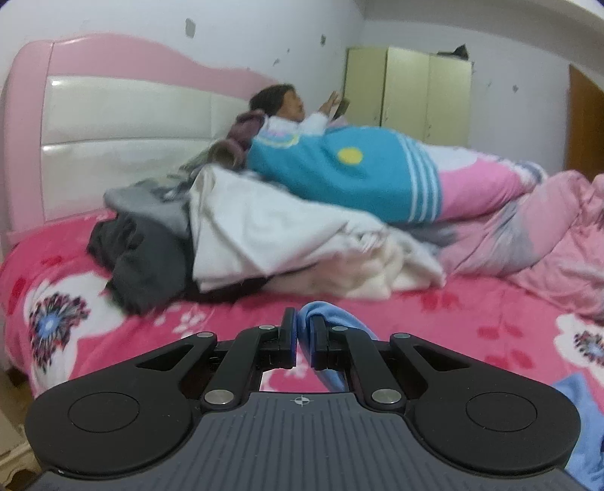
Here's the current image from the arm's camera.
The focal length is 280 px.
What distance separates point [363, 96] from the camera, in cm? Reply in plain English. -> From where the picture was taken, point [363, 96] is about 202.5 cm away.
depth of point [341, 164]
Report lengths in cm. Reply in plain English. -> Along the camera's viewing axis, point [341, 164] is 60.5 cm out.
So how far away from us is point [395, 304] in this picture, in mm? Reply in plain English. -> Along the camera's viewing axis, point [395, 304] is 447 mm out.
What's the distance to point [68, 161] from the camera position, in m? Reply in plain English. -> The distance from the camera to point [68, 161] is 0.530 m.
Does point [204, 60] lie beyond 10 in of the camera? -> yes
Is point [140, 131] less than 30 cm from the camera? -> no
